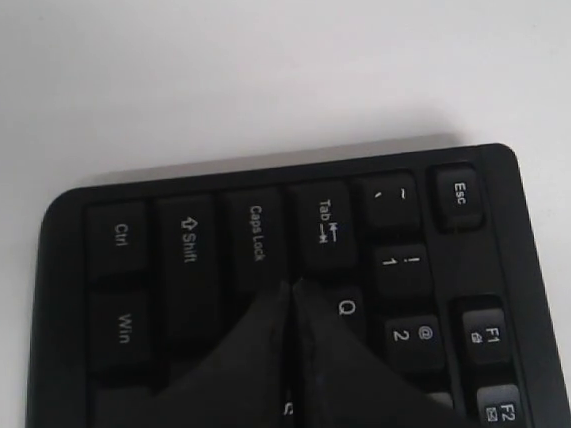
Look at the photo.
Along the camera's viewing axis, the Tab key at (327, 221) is 137 millimetres out.
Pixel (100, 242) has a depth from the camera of 137 millimetres.
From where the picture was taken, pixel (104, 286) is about 135 millimetres away.
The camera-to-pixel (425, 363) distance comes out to 129 millimetres.
